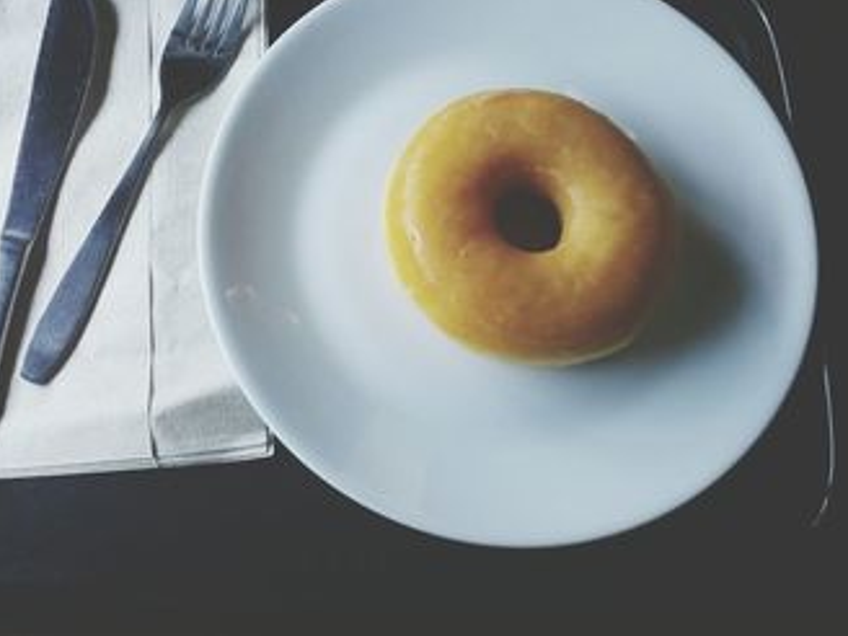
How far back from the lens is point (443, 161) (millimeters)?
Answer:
~459 mm
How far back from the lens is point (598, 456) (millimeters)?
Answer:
~463 mm
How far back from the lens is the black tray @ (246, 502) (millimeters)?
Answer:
~480 mm
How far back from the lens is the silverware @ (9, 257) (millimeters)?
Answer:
~491 mm
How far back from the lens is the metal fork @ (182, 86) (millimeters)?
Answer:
~511 mm
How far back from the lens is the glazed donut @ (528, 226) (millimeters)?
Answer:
~491 mm
